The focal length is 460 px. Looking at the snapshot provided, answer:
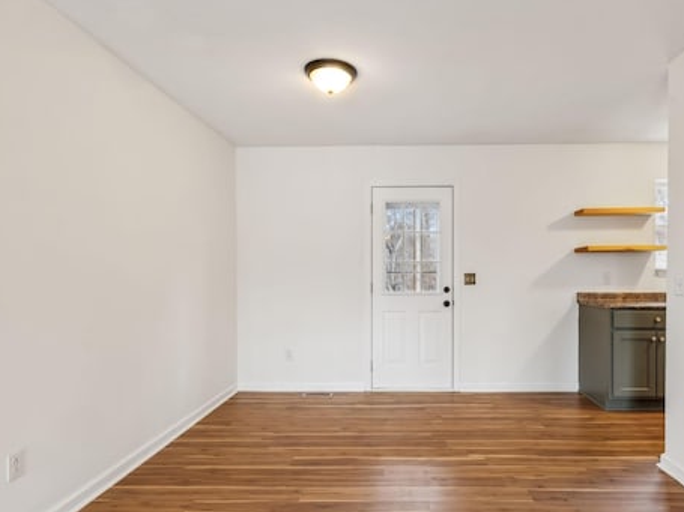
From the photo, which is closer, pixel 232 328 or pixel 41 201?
pixel 41 201

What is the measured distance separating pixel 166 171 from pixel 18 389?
1.75m

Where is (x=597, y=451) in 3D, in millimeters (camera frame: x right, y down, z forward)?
(1679, 1283, 2788)

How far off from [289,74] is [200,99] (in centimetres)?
86

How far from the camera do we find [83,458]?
8.13 ft

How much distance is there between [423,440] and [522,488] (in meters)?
0.88

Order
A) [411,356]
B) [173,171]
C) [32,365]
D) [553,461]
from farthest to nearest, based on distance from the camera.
[411,356], [173,171], [553,461], [32,365]

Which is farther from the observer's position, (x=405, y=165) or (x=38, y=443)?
(x=405, y=165)

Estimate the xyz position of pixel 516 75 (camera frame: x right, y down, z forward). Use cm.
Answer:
(111, -114, 287)

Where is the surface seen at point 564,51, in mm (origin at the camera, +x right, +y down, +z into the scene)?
(1260, -1153, 2538)

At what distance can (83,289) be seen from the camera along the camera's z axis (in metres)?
2.52

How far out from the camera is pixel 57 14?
2.42m

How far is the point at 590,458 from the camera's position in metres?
2.68

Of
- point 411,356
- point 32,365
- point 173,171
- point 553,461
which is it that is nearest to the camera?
point 32,365

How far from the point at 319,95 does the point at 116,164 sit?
1.37 metres

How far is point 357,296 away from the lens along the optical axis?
15.0 ft

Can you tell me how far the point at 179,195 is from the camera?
11.8 feet

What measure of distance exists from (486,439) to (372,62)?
2.59 metres

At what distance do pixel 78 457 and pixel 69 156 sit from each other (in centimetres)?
150

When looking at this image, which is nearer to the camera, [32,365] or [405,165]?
[32,365]

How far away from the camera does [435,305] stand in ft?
14.6

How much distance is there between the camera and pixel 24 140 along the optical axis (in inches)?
86.1

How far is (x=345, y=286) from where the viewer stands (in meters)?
4.57
